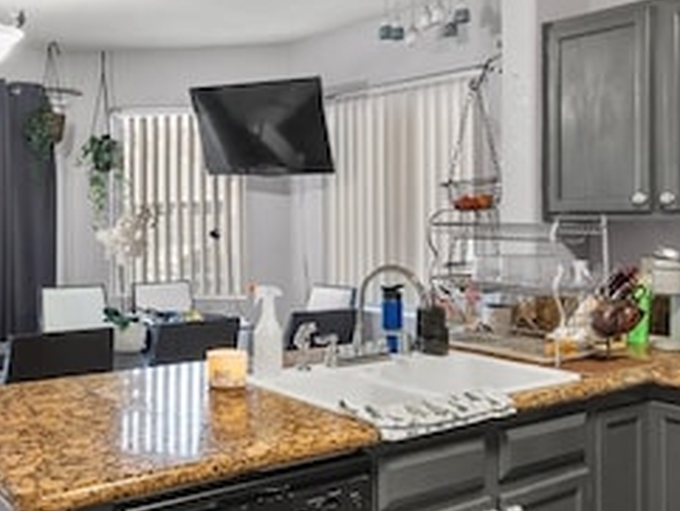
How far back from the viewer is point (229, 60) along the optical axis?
534cm

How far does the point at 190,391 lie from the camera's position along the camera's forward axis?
87.7 inches

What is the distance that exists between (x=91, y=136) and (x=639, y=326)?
3677 mm

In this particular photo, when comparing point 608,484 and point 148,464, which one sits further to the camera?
point 608,484

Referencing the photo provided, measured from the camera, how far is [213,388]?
2.21 m

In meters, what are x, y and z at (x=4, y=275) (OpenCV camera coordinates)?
(-2.07, 0.12, 4.93)

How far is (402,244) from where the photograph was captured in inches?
182

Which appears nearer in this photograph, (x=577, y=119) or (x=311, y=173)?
(x=577, y=119)

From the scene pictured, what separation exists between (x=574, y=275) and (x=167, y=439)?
6.62ft

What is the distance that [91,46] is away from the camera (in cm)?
519

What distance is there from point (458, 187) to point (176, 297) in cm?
190

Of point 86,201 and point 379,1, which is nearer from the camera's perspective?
point 379,1

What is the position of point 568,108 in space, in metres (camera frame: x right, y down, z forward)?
(0.86, -0.57, 3.25)

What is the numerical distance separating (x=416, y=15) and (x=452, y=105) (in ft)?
1.64

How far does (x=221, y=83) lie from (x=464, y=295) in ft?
8.91

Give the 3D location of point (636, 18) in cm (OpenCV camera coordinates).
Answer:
(103, -84, 301)

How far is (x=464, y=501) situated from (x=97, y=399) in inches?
37.4

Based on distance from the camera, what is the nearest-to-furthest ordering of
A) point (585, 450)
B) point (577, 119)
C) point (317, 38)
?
point (585, 450) → point (577, 119) → point (317, 38)

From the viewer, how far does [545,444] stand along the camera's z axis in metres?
2.26

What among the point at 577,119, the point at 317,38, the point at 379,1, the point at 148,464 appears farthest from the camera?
the point at 317,38

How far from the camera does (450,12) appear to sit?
390 cm

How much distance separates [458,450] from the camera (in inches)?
80.3

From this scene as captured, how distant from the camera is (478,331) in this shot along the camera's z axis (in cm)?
315
